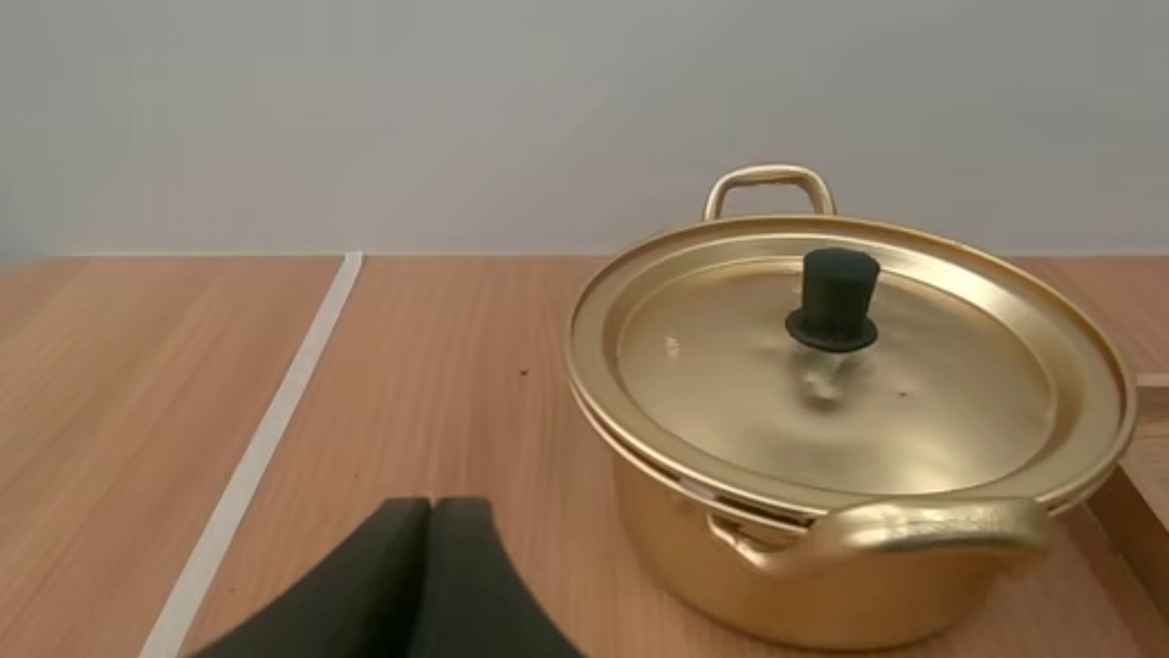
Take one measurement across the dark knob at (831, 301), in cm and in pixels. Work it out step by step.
Actual size ~ 3.3 cm
Edges: (830, 351), (834, 248)
Size in pixels = sqrt((834 - 830)**2 + (351 - 248)**2) = 103 px
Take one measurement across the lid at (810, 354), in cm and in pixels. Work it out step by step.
Actual size ~ 17.2 cm
Edges: (612, 262), (1094, 487)
Size in pixels = sqrt((1094 - 612)**2 + (487 - 262)**2) = 532 px
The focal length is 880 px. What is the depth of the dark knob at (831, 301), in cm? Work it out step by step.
Distance from the camera = focal length * actual size / size in pixels = 880 * 3.3 / 103 = 28.2 cm
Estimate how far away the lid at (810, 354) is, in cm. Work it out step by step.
Distance from the camera = focal length * actual size / size in pixels = 880 * 17.2 / 532 = 28.5 cm
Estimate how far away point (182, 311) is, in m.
0.46
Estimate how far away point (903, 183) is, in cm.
46.1
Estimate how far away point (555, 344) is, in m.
0.42
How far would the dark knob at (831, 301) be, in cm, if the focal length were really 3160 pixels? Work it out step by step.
Distance from the camera = focal length * actual size / size in pixels = 3160 * 3.3 / 103 = 101.2 cm
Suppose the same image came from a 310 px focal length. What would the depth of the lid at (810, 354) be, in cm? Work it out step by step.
Distance from the camera = focal length * actual size / size in pixels = 310 * 17.2 / 532 = 10.0 cm
